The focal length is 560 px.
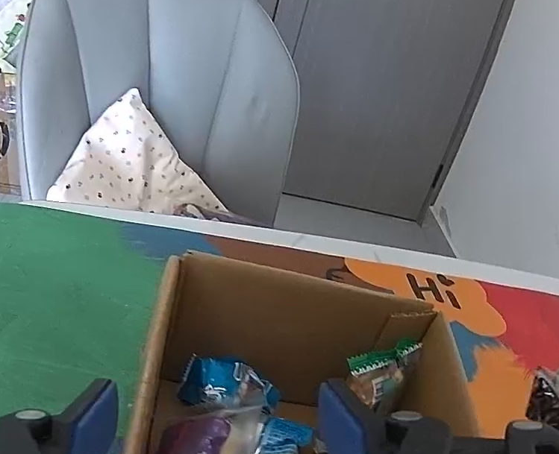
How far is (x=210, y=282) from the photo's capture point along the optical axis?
29.0cm

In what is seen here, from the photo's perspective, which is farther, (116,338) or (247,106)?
(247,106)

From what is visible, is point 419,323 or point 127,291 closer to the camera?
point 419,323

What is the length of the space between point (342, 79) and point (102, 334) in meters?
1.684

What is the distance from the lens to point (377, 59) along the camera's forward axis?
73.43 inches

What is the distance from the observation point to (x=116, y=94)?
2.560 feet

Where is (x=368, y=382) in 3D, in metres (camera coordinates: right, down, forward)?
(0.046, 0.078, 0.274)

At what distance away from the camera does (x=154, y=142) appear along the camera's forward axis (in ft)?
2.651

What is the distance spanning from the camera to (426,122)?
6.616 ft

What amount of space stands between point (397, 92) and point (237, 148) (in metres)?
1.193

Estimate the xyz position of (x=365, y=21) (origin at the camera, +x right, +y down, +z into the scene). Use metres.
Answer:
(0.302, -0.696, 1.792)

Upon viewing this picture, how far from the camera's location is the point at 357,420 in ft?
0.363

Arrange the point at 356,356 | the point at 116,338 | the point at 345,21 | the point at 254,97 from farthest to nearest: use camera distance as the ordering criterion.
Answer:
1. the point at 345,21
2. the point at 254,97
3. the point at 116,338
4. the point at 356,356

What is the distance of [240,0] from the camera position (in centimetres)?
86.7

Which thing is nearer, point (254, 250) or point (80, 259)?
point (80, 259)

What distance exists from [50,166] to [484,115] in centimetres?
163.0

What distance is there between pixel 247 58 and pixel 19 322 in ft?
2.116

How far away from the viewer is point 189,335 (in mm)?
307

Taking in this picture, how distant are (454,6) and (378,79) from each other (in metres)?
0.392

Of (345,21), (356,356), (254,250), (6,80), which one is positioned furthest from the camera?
(345,21)

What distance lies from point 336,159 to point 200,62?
1.257 metres

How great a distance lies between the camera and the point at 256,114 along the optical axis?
2.953ft

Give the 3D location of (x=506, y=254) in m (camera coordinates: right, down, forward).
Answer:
(0.717, 0.079, 1.652)
